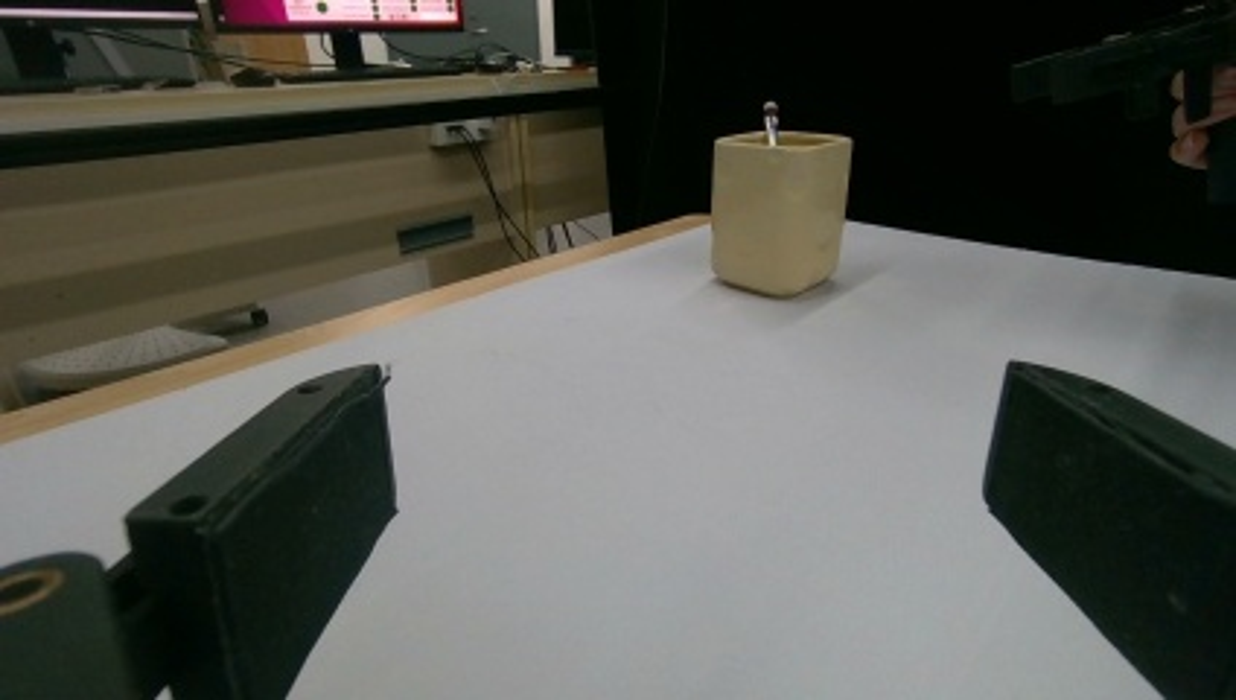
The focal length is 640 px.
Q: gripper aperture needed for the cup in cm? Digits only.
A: 9.7
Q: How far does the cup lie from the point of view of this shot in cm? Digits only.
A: 43.4
